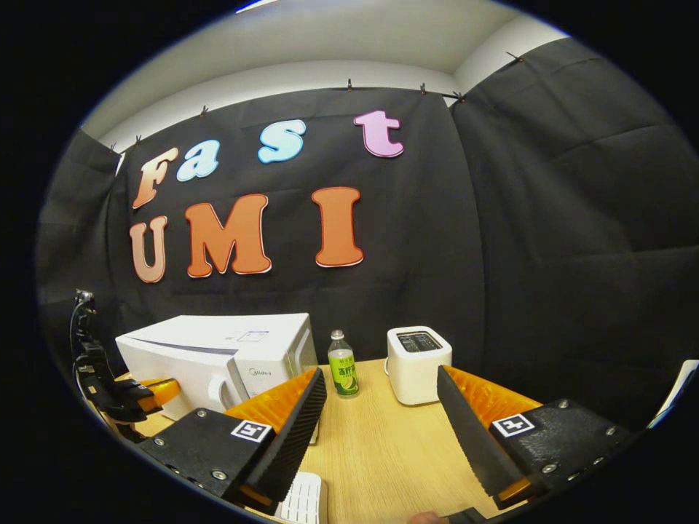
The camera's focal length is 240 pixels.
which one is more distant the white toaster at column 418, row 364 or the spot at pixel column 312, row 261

the spot at pixel column 312, row 261

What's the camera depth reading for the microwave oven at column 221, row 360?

~0.265 metres

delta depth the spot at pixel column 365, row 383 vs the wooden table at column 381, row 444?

~0.244 metres

